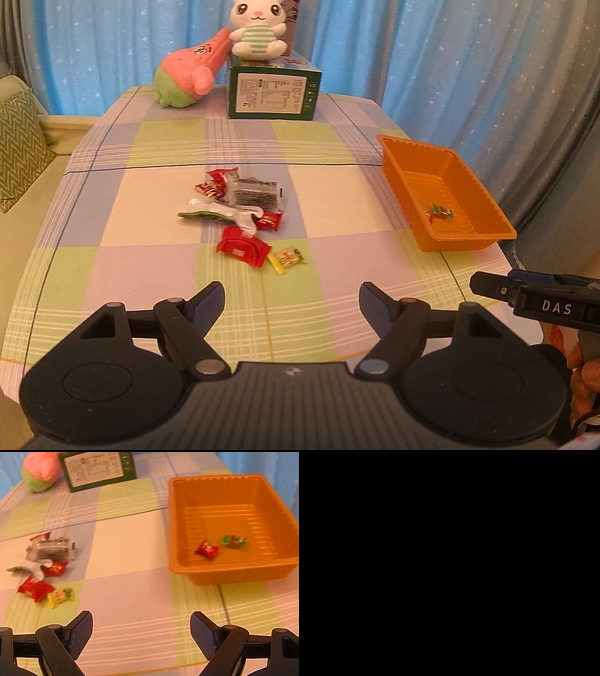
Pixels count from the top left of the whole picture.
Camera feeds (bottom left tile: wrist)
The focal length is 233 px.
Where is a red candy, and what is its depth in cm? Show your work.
Pixel: (206, 550)
Edges: (199, 546), (217, 555)
Apparent size = √((217 − 199)² + (555 − 546)²) = 20 px
True size ≈ 3.4 cm
Depth = focal length × true size ÷ apparent size = 233 × 3.4 ÷ 20 = 39.6 cm
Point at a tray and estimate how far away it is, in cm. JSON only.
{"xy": [244, 567], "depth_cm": 27.5}
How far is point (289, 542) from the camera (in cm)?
32.6
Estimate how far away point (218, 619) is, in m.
0.303
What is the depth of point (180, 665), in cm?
26.7
